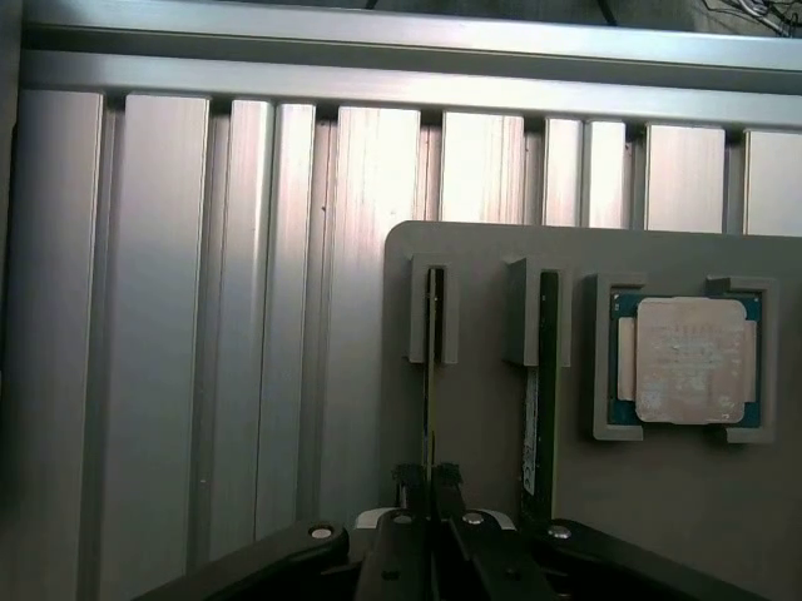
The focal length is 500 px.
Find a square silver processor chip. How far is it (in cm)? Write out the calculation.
Pixel: (692, 341)
Edges: (690, 424), (695, 299)
Apparent size = sqrt((695 - 690)**2 + (424 - 299)**2) = 125 px
True size ~ 4.3 cm
Distance = focal length * true size / apparent size = 500 * 4.3 / 125 = 17.2 cm
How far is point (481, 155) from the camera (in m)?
0.189
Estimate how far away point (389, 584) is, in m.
0.081
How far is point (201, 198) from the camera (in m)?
0.184
